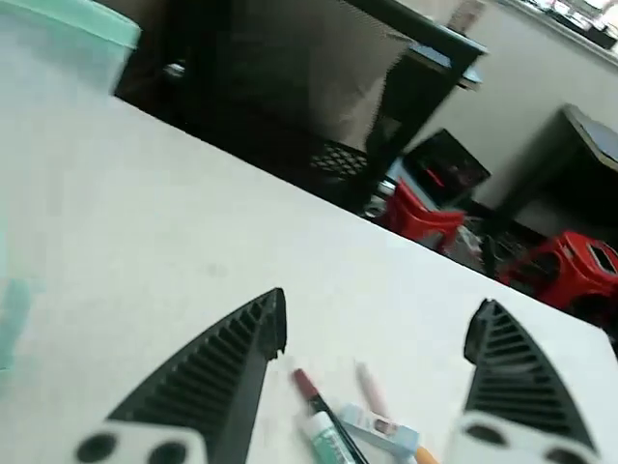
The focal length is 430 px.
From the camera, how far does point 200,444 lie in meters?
0.073

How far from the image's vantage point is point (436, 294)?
515 mm

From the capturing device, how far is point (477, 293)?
55.2 cm

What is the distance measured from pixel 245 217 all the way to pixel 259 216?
1.7cm

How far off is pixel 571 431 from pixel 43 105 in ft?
1.743

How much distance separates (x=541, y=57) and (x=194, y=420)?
77.94 inches

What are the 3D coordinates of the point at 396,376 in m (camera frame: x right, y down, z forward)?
(0.073, 0.133, 0.403)

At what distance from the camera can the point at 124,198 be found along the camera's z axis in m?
0.413

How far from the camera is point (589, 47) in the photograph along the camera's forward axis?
5.412 ft

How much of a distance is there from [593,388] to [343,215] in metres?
0.363

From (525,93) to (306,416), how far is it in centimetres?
182.5

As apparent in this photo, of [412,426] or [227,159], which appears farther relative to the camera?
[227,159]

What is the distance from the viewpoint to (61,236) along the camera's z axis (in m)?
0.357

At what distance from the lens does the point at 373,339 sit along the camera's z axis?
1.384 feet

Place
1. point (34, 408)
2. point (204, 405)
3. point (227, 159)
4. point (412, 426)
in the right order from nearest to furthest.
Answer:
point (204, 405), point (34, 408), point (412, 426), point (227, 159)

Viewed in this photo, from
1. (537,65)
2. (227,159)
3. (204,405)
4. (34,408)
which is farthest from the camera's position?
(537,65)

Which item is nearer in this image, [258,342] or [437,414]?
[258,342]

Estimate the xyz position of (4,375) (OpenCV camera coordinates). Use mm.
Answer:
(-196, 89, 270)

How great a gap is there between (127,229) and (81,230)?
0.120 feet

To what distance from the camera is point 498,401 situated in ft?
0.273

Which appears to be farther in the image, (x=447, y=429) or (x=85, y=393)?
(x=447, y=429)

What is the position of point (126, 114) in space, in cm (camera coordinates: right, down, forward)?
(-22.0, -13.6, 50.3)

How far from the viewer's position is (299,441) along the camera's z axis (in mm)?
322
